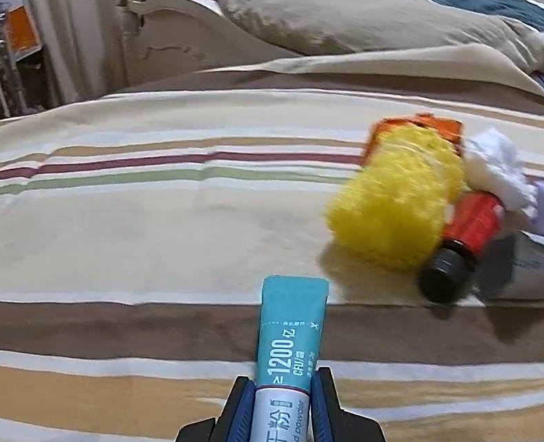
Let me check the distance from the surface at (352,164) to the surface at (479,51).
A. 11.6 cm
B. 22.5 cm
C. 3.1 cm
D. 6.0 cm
B.
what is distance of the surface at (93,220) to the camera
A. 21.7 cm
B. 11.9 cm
A.
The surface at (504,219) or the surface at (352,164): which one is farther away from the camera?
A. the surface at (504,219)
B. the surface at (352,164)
B.
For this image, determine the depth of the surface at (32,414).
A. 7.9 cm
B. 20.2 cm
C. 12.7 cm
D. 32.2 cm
C.
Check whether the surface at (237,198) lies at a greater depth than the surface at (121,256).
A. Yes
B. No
A.
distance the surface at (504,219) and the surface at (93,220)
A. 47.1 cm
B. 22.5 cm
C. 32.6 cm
B.
